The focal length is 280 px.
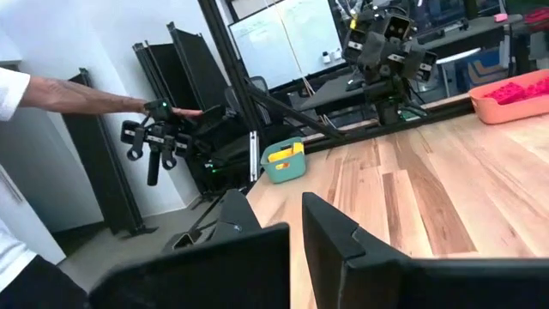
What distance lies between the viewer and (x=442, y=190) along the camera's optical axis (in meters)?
0.416

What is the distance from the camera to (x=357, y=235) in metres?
0.076

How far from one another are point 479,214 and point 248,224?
0.373m

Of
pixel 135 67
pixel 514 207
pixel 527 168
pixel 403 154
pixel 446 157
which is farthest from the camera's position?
pixel 135 67

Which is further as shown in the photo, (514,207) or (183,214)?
(183,214)

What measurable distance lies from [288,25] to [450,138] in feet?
9.883

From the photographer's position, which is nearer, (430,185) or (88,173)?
(430,185)

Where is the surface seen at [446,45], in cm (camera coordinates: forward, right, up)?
(93.5, 56.2, 37.0)

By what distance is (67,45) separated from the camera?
2.789m

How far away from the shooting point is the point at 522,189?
35.7 centimetres

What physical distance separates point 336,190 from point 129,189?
10.242 feet

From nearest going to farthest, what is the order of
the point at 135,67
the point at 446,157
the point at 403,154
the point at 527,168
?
the point at 527,168
the point at 446,157
the point at 403,154
the point at 135,67

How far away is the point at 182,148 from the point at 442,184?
0.654 metres

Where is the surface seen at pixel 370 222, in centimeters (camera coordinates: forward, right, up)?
(40.8, 13.2, -9.8)

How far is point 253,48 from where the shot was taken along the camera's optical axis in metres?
3.411

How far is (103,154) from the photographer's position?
9.598 ft

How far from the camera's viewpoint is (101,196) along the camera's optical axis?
314.3 cm

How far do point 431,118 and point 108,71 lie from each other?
3.067 m

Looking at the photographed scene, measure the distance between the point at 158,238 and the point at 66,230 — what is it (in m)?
2.190

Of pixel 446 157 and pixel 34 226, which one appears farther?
pixel 34 226

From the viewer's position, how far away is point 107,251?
2903mm

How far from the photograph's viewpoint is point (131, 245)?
109.91 inches

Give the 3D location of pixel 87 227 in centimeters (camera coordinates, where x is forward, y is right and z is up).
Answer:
(378.7, -263.0, -99.0)
